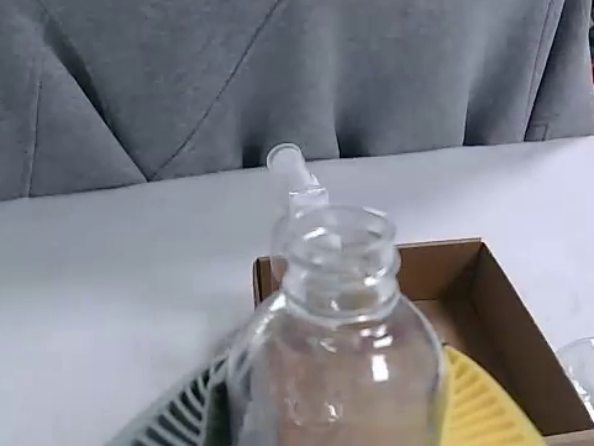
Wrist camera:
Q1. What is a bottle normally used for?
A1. Holding liquids

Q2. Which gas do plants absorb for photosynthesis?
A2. Carbon dioxide

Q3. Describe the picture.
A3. A gripper with a grey finger and a yellow finger is at a clear, open-necked bottle, with an open brown box on a white surface and grey fabric behind.

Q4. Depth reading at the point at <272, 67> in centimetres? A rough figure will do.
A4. 47

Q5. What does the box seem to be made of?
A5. Cardboard

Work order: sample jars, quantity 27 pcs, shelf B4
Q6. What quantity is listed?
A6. The listed quantity is 27 pcs.

